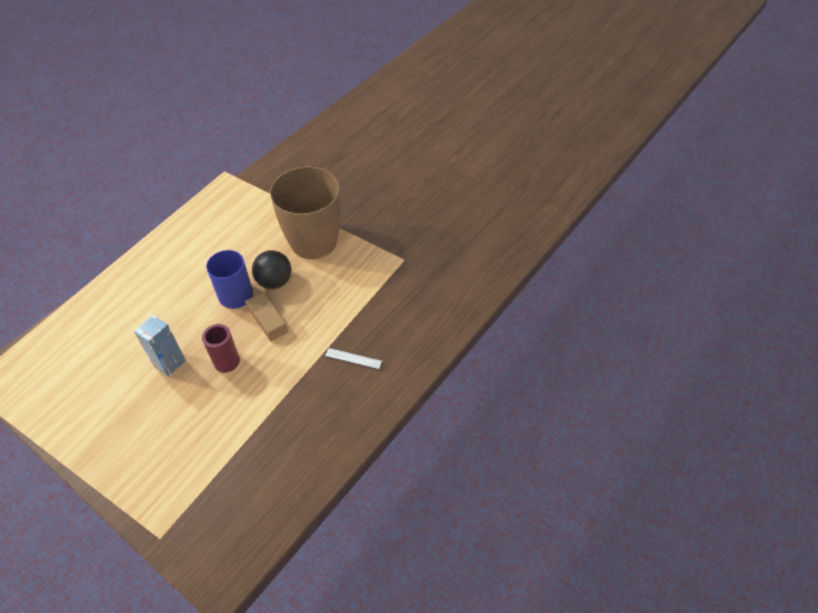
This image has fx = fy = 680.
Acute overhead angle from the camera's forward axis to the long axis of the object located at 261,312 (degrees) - 34 deg
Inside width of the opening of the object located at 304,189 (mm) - 95 millimeters
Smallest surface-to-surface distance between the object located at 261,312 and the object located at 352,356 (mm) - 65 millimeters
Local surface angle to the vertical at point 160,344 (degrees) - 0 deg
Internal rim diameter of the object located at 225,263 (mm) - 49 millimeters
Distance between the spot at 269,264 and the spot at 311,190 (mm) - 148 millimeters
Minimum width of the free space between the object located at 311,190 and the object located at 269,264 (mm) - 24 millimeters
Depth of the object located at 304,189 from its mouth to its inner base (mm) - 103 millimeters
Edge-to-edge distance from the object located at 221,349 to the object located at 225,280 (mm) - 71 millimeters
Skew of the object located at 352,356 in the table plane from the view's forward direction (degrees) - 73 deg
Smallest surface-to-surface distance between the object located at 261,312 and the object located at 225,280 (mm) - 11 millimeters
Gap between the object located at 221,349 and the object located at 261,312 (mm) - 45 millimeters
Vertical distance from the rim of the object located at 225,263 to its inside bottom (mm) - 65 millimeters
